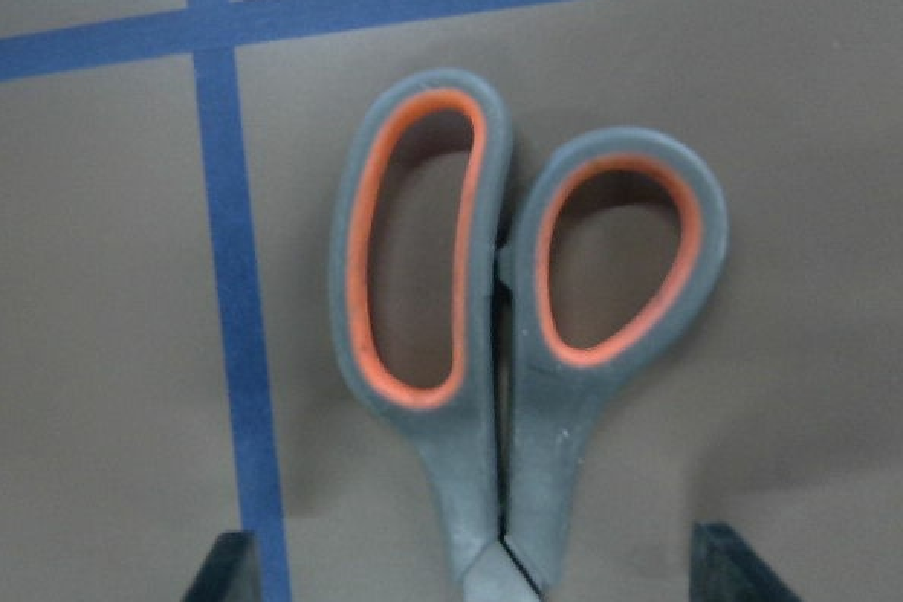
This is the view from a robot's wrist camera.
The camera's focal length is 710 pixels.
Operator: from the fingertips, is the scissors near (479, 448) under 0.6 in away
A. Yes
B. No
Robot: B
